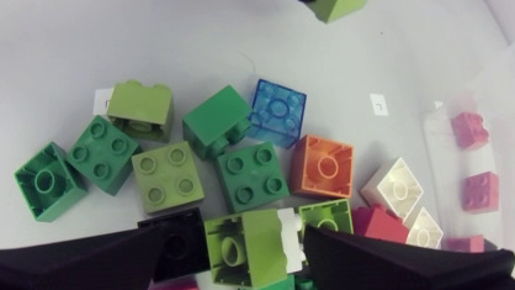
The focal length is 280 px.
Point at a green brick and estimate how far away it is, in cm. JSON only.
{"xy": [166, 174], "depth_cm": 14.0}
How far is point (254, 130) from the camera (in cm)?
16.0
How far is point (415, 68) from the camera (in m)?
0.220
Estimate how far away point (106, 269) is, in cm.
6.6
